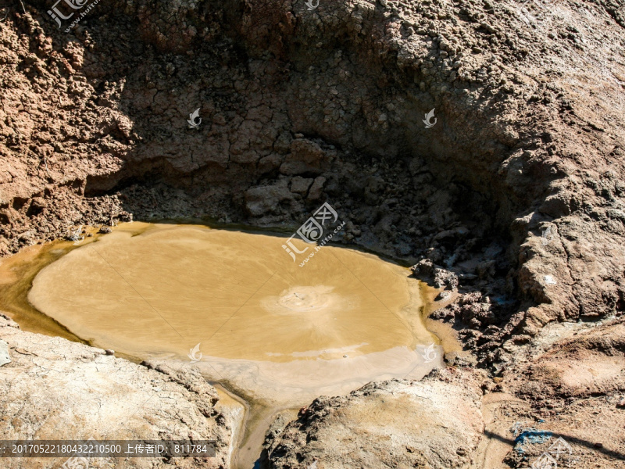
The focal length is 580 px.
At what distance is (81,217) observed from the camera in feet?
28.5

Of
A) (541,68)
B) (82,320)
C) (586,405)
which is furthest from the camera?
(541,68)

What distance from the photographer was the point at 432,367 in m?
5.99

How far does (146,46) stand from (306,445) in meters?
7.13

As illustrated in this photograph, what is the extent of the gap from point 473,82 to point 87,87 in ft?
18.9

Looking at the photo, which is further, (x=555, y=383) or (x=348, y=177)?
(x=348, y=177)

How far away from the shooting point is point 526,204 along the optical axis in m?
7.30

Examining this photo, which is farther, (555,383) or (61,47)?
(61,47)

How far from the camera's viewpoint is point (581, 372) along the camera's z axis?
5.09 meters

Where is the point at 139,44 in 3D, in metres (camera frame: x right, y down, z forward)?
(-2.76, -3.03, 9.28)

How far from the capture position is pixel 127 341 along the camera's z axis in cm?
621

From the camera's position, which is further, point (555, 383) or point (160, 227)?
point (160, 227)

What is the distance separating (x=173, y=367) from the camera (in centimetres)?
574

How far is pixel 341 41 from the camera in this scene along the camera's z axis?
9007 mm

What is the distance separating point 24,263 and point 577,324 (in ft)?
22.4

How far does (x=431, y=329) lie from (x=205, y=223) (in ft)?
13.1

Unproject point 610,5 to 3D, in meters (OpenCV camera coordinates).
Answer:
(5.11, -3.92, 9.99)

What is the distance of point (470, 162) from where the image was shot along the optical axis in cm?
808

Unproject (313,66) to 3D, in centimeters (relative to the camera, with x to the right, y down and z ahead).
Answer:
(2, -265, 920)

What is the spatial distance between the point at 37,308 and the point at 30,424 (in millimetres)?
2553

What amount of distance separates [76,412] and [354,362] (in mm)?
2672

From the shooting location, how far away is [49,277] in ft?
24.1

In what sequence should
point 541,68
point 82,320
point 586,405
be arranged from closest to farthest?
point 586,405
point 82,320
point 541,68
